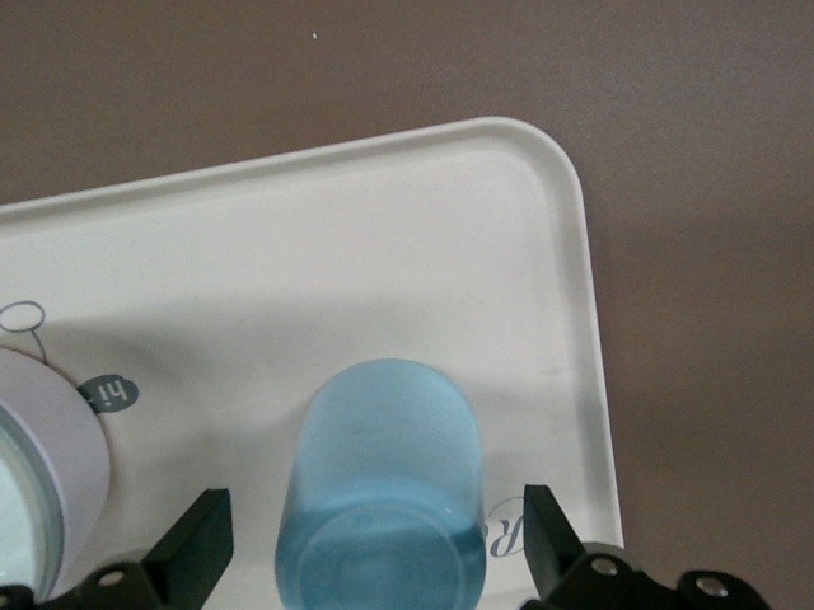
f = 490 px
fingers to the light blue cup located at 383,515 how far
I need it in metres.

approximately 0.046 metres

